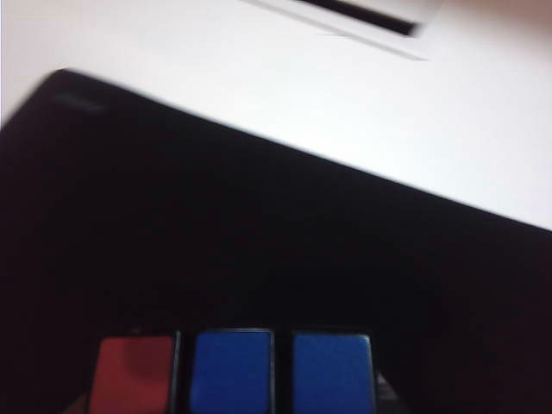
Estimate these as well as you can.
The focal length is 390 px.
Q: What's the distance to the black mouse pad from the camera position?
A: roughly 21.0 cm
